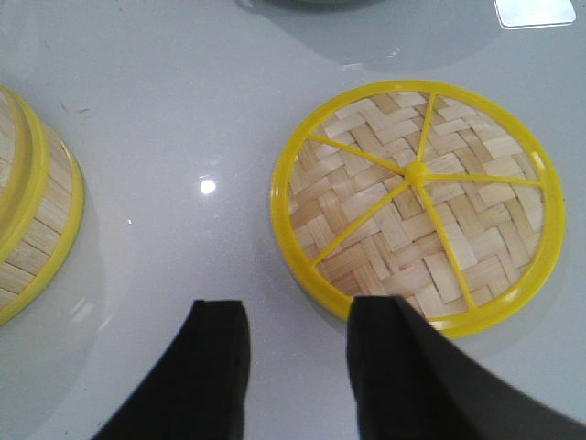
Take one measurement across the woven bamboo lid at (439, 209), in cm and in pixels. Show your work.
True size ≈ 22.1 cm
Opposite edges: (272, 180), (564, 231)
Apparent size = √((564 - 272)² + (231 - 180)²) = 296 px
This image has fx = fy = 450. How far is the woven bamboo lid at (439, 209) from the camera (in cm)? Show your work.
Depth = focal length × true size / apparent size = 450 × 22.1 / 296 = 33.6 cm
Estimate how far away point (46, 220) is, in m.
0.347
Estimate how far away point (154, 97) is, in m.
0.444
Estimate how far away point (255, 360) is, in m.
0.327
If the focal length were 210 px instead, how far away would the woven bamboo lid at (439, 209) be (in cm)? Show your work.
Depth = focal length × true size / apparent size = 210 × 22.1 / 296 = 15.7 cm
